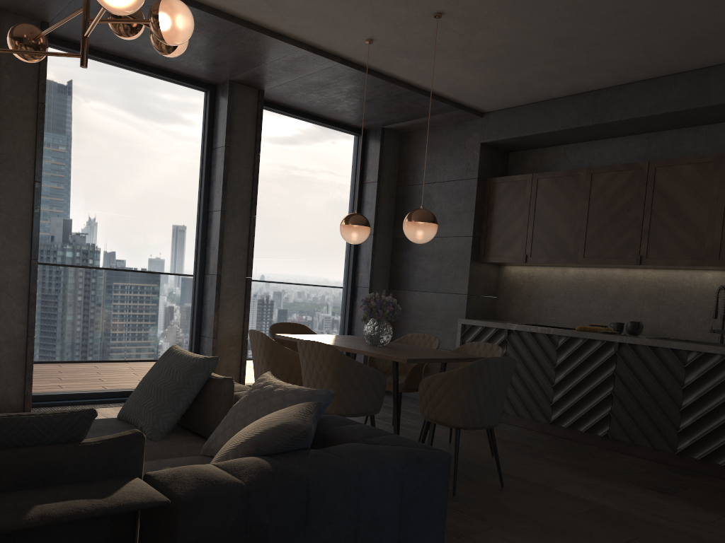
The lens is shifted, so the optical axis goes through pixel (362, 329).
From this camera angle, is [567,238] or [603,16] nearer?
[603,16]

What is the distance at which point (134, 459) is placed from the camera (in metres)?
1.81

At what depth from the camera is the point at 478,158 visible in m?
6.39

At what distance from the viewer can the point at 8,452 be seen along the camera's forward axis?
5.27ft

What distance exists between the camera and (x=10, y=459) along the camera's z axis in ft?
5.22

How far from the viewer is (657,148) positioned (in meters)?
5.50

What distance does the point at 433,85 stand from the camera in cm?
565

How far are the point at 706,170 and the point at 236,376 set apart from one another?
4.46 m

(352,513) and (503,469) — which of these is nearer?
(352,513)

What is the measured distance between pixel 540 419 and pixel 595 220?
6.09ft

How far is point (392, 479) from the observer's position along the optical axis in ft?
7.09

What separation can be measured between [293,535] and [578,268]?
4.91 metres

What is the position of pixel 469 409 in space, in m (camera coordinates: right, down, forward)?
(0.63, 0.48, 3.67)

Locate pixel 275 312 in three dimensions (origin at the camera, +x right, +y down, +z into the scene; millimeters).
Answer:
(-935, -178, 6683)

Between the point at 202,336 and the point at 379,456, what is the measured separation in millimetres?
4240

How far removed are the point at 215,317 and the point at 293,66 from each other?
235cm

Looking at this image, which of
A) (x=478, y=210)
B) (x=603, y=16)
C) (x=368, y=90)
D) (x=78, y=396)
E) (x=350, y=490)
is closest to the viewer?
(x=350, y=490)

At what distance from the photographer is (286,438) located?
82.1 inches

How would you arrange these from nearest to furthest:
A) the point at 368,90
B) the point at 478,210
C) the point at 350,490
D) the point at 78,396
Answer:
the point at 350,490
the point at 78,396
the point at 368,90
the point at 478,210

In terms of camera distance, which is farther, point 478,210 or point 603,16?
point 478,210

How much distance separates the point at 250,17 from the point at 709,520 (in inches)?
175

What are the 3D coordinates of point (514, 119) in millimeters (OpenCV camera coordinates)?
(1473, -2029, 6064)

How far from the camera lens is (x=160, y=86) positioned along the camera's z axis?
565cm
